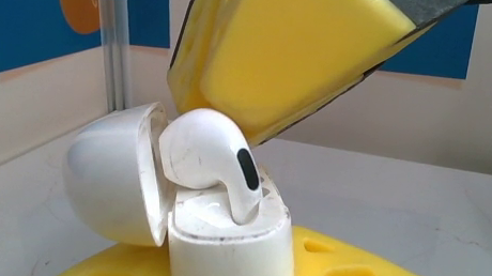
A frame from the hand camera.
**Question:** When the white earbud @ <204, 153> is spotted before the lid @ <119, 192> during a straight side-to-side glance across the photo, toward which side, right or left, is the glance moving?
**Answer:** left

**Question:** Sliding the camera sideways to centre the lid, which way should it move, right or left?
**Answer:** left

